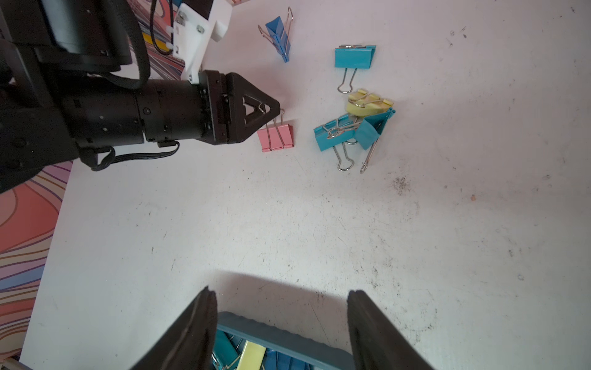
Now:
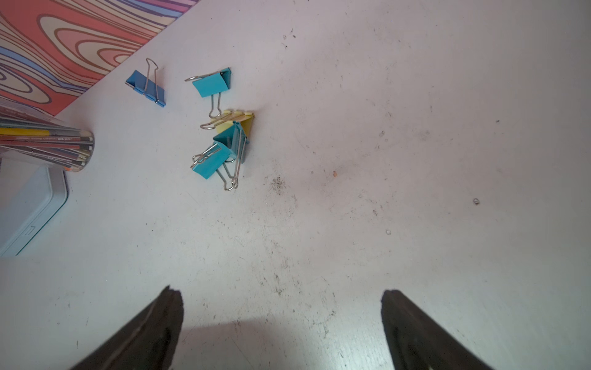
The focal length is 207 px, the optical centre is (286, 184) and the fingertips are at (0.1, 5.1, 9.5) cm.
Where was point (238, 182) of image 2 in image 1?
[354, 166]
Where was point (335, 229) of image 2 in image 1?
[457, 252]
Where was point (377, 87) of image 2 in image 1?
[557, 125]
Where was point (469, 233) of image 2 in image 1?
out of view
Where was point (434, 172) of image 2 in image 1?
out of view
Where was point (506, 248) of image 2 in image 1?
out of view
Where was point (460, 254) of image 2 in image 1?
out of view
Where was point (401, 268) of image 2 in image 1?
[525, 316]
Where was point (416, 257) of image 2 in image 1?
[547, 313]
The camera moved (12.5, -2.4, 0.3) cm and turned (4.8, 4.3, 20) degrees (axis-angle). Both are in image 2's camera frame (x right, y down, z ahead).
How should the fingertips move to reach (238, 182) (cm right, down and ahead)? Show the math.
In image 1: (354, 166)
Lens distortion: small
Corrected for the turn = (354, 166) rotated by (-4.8, -4.3, -20) degrees = (330, 164)
Disparity in x = 330 - 238 = 92 px
Pixels from centre = 330 - 286 = 44 px
Depth = (focal length × move right - pixels from centre × move ahead) / disparity = (207 × 12.5 - 44 × 0.3) / 92 = (2587.5 - 13.2) / 92 = 2574.3 / 92 = 28.0 cm
Right of the camera = (x - centre x) × depth / focal length = (238 - 286) × 28.0 / 207 = -6.5 cm
Down from the camera = (y - centre y) × depth / focal length = (182 - 184) × 28.0 / 207 = -0.3 cm
Offset = (right, down, depth) - fingertips = (-6.5, -0.3, 28.0) - (0.1, 5.1, 9.5) = (-6.6, -5.4, 18.5) cm
Would closing now pinch that exact spot? no
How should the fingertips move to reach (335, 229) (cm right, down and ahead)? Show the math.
In image 1: (457, 252)
Lens distortion: small
Corrected for the turn = (457, 252) rotated by (-4.8, -4.3, -20) degrees = (450, 208)
Disparity in x = 450 - 335 = 115 px
Pixels from centre = 450 - 286 = 164 px
Depth = (focal length × move right - pixels from centre × move ahead) / disparity = (207 × 12.5 - 164 × 0.3) / 115 = (2587.5 - 49.2) / 115 = 2538.3 / 115 = 22.1 cm
Right of the camera ≈ 5.3 cm
Down from the camera ≈ 4.5 cm
Offset = (right, down, depth) - fingertips = (5.3, 4.5, 22.1) - (0.1, 5.1, 9.5) = (5.2, -0.6, 12.6) cm
Would closing now pinch that exact spot? no
